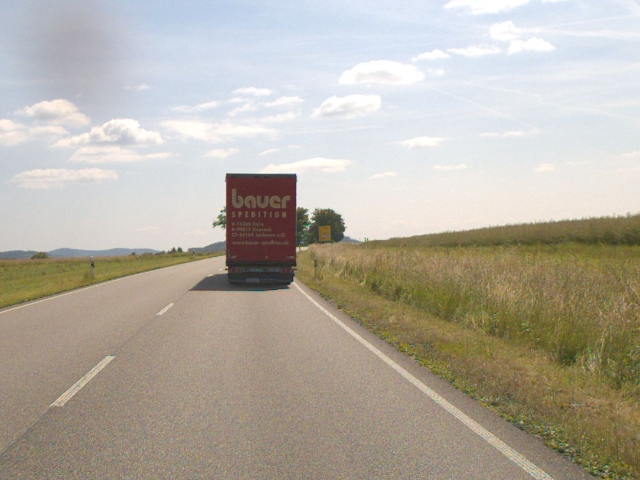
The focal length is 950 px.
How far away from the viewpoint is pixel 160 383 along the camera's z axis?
10575 mm

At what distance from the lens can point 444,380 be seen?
37.3 ft

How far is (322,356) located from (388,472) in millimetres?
6895

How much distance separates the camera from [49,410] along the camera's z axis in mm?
8803

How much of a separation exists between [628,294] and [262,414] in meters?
7.85

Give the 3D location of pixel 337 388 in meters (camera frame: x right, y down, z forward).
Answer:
(0.19, 1.55, 10.41)

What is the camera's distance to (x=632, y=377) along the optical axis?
11.0m

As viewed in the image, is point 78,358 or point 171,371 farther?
point 78,358

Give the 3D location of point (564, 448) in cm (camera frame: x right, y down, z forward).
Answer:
(190, 155, 759)

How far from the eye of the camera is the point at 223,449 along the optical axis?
282 inches

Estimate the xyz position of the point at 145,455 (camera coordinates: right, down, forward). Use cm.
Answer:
(-129, 152, 696)

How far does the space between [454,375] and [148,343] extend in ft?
17.6

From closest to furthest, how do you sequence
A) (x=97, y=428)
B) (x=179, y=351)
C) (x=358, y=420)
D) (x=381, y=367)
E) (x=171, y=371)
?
(x=97, y=428), (x=358, y=420), (x=171, y=371), (x=381, y=367), (x=179, y=351)

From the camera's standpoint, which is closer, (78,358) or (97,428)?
(97,428)

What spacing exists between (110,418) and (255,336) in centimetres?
786

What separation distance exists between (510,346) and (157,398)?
699 cm

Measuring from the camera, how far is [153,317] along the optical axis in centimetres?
2020

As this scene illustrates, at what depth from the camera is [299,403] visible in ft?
30.7

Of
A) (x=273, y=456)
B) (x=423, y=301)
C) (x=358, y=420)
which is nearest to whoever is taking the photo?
(x=273, y=456)

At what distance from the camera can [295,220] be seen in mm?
33806

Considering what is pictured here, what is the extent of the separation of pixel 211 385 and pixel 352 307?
13.4 meters

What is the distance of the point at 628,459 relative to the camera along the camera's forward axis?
7.07m

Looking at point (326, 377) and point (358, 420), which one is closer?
point (358, 420)
